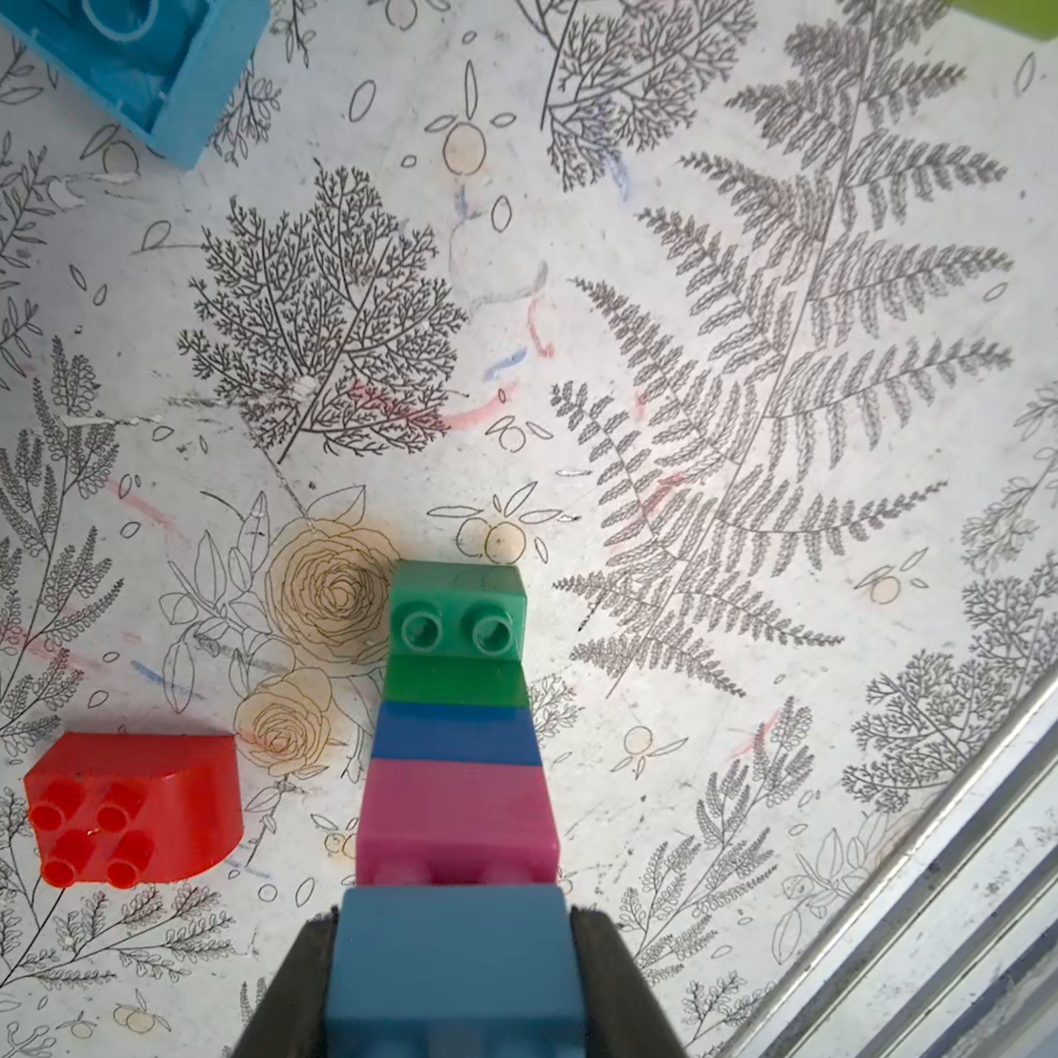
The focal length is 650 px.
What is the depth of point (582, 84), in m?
0.132
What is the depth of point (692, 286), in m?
0.144
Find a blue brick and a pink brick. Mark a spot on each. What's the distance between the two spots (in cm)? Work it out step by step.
Blue brick: at (457, 1013), depth: about 7.5 cm
Pink brick: at (457, 822), depth: about 10.4 cm
Difference across the image: about 1.0 cm
Depth difference = 10.4 - 7.5 = 2.9 cm
Total distance = sqrt(difference across the image^2 + depth difference^2) = sqrt(1.0^2 + 2.9^2) = 3.1 cm
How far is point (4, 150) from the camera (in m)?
0.135
